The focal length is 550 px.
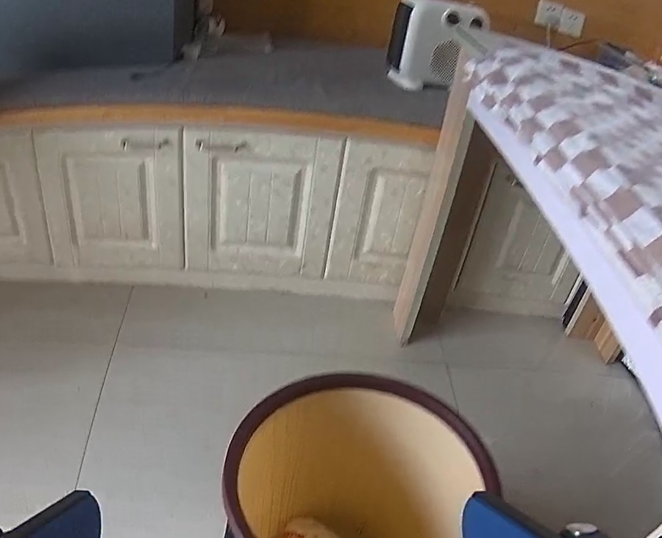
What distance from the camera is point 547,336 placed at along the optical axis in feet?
4.77

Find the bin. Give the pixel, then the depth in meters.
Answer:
(360, 505), 0.633 meters

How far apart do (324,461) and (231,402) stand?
0.56 metres

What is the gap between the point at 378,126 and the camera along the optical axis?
1125 millimetres

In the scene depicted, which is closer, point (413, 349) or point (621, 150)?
point (621, 150)

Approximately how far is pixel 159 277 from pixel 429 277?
67.1 centimetres

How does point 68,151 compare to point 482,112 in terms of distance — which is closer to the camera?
point 482,112

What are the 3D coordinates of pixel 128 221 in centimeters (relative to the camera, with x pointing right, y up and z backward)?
(-47.8, 12.6, -125.0)

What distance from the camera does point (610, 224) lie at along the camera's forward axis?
45.6 centimetres

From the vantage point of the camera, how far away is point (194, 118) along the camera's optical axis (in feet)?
3.57

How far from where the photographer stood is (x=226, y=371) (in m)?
1.18

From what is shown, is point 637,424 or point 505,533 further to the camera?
point 637,424

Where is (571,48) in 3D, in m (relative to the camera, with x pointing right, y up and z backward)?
(0.793, 0.752, -1.590)

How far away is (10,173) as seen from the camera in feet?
3.70

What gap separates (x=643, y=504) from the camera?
1038 mm

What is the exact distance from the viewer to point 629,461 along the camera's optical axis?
113.6 centimetres

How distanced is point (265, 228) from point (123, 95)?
45.5cm

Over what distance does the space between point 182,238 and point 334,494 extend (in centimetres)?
83.6
